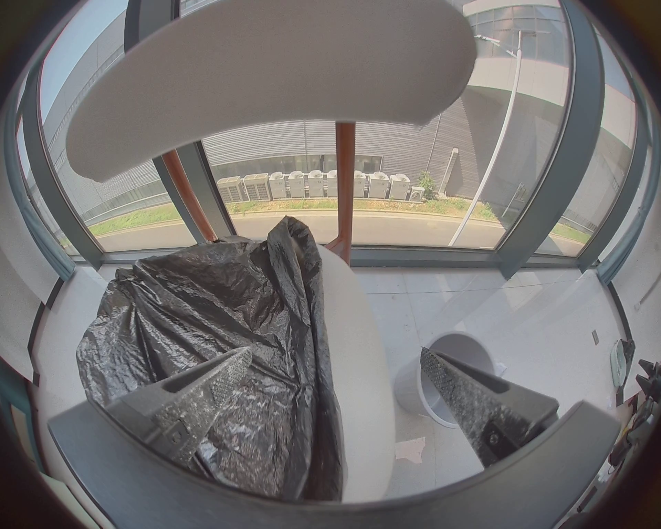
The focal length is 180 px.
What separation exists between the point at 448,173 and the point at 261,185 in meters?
0.714

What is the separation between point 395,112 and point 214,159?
0.670m

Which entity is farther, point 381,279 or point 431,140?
point 381,279

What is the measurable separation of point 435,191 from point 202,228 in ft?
2.568

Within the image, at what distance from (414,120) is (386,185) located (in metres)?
0.549

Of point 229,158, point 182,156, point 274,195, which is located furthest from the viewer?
point 274,195

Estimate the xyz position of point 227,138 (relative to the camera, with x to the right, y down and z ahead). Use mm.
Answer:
(-343, -423, 470)

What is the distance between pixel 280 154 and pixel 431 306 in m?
0.815

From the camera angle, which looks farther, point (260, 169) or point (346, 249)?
point (260, 169)

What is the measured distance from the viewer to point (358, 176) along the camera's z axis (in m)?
0.603

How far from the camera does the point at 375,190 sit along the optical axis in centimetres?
63.7

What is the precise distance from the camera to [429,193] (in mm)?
627

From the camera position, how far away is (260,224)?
75.4 centimetres

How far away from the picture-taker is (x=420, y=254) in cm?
79.8

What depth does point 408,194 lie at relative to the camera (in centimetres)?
64.1

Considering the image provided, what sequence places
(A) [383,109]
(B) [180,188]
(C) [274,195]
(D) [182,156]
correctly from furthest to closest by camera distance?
1. (C) [274,195]
2. (D) [182,156]
3. (B) [180,188]
4. (A) [383,109]

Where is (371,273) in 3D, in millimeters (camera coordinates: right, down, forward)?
(185, 42, 786)

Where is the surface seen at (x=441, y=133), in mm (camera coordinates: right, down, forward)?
(369, -436, 451)

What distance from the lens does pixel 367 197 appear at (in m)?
0.660

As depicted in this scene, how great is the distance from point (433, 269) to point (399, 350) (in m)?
0.448

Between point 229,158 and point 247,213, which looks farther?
point 247,213

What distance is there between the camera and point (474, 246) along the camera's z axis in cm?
82.4

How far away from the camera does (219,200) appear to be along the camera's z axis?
62.6cm
